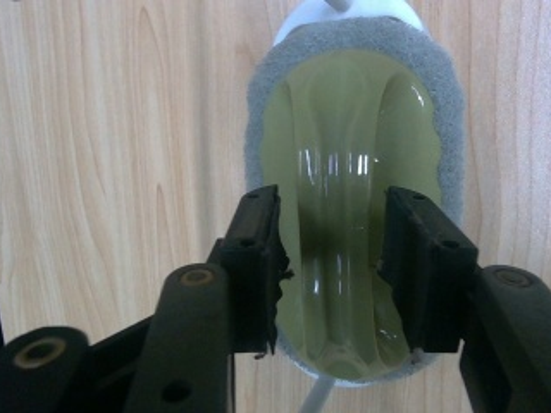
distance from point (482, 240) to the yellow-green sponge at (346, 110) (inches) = 3.9
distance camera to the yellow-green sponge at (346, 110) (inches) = 3.8
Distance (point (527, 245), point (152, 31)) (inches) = 8.4
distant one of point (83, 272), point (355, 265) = point (83, 272)
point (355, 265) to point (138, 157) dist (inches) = 6.8
